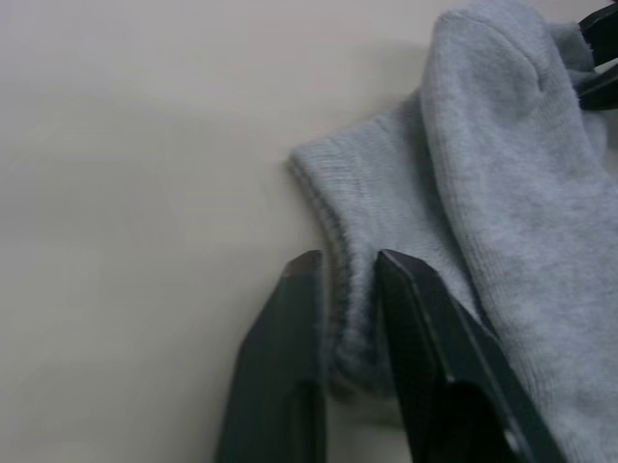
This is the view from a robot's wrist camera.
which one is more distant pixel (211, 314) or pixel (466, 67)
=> Pixel (466, 67) is the more distant one.
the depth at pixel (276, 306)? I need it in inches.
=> That's 2.7 inches.
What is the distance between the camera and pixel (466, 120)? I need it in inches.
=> The depth is 4.4 inches.
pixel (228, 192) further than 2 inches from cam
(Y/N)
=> Y.
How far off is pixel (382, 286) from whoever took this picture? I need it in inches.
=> About 3.3 inches from the camera.
